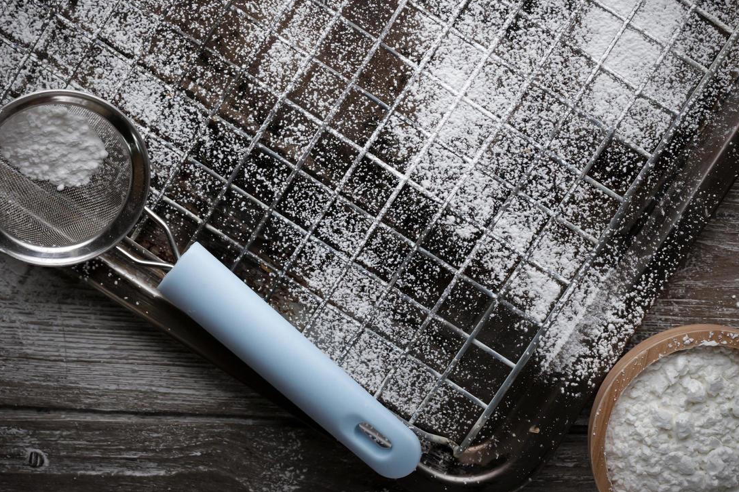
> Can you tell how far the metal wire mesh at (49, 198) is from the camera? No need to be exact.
about 31 cm
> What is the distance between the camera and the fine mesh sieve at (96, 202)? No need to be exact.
about 31 cm
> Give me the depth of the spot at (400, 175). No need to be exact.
about 32 cm
